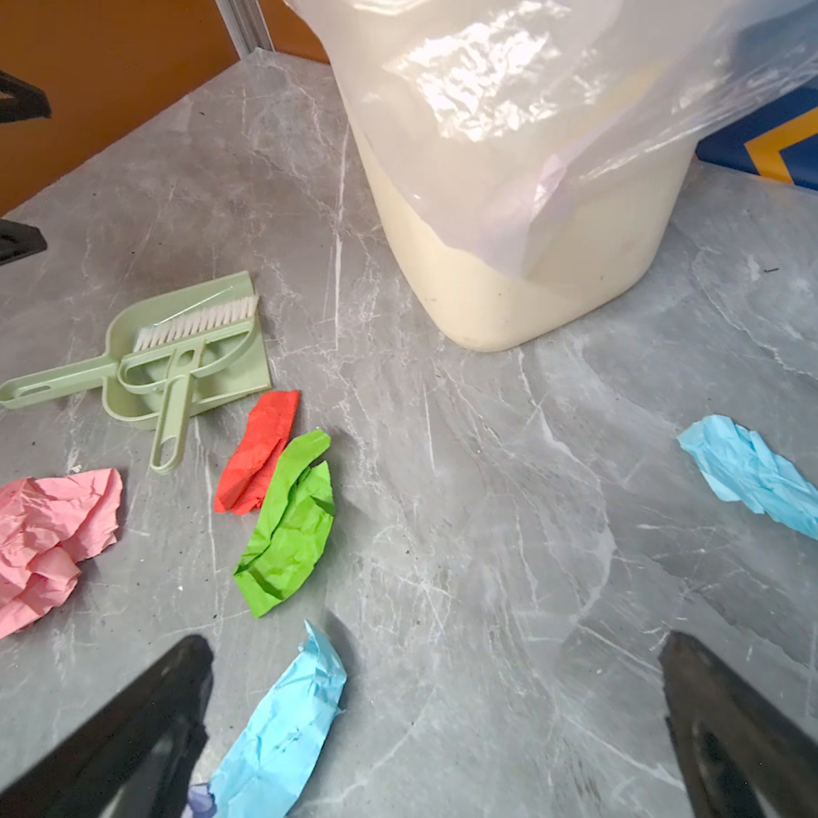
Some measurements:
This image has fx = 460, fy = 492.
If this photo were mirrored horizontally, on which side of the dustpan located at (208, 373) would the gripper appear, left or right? left
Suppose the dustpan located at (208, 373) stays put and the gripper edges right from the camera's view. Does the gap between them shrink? no
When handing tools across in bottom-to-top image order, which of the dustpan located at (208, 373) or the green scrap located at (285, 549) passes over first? the green scrap
